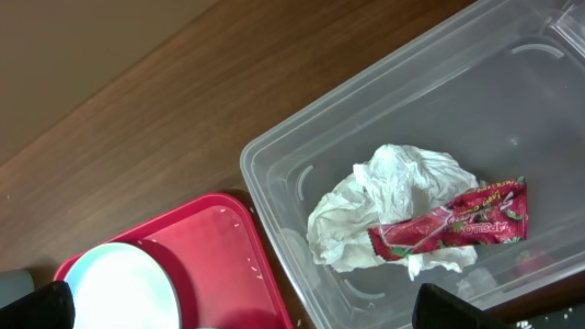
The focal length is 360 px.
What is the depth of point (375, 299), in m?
0.34
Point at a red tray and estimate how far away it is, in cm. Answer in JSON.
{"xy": [198, 239], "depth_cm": 41.8}
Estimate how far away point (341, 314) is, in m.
0.34
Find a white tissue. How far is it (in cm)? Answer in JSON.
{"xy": [411, 179], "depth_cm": 31.9}
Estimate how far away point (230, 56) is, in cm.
45.5
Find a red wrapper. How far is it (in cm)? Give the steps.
Location: (483, 218)
Edge pixels: (372, 245), (526, 207)
Apparent size = √((526 − 372)² + (245 − 207)²) = 159 px
Actual size ≈ 13.2 cm
Depth = focal length × actual size / apparent size = 360 × 13.2 / 159 = 29.9 cm
